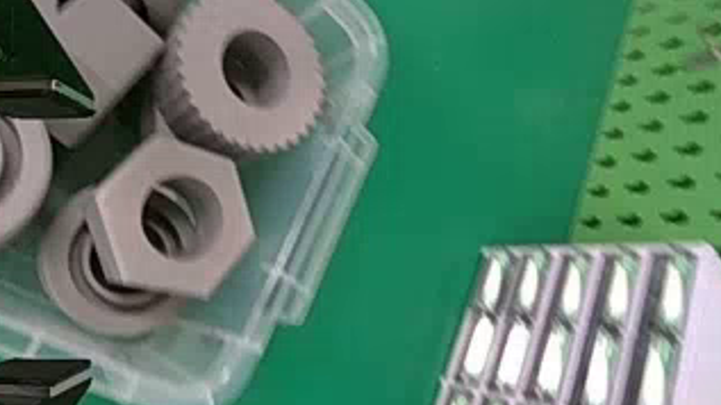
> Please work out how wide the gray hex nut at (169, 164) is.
92 mm or so.
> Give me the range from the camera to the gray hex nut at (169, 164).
About 284 mm.
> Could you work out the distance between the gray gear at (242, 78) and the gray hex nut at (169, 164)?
Roughly 112 mm.
